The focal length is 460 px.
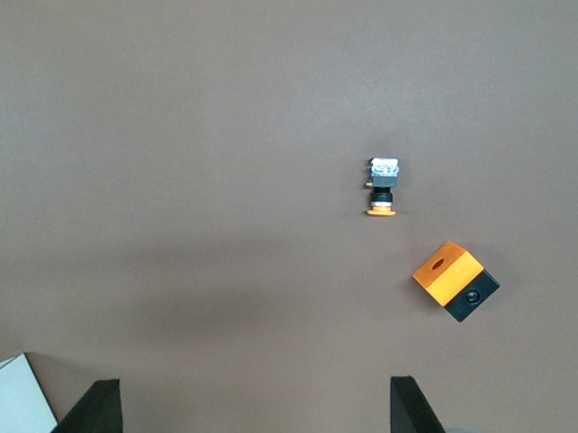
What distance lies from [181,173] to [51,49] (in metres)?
0.246

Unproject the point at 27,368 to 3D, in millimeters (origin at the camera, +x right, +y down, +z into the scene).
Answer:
(-391, 228, 675)

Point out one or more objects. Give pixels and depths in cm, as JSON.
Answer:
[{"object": "button", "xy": [380, 187], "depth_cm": 61.7}, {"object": "cube", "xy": [451, 277], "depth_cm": 57.8}]

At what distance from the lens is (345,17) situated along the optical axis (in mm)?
610

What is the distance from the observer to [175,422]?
0.693 m

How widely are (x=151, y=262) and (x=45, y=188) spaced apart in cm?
18.3

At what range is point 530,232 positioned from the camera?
25.35 inches

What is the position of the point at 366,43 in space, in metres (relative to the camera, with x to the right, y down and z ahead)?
(0.104, -0.233, 0.614)

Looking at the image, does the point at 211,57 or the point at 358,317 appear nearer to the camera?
the point at 211,57

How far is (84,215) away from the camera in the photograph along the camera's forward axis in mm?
654

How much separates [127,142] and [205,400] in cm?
39.8

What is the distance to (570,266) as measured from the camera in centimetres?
64.9

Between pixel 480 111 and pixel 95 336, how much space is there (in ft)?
2.094

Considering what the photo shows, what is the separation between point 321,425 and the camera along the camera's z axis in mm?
690

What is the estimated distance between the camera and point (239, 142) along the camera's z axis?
0.636 m

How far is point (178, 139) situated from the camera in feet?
2.090
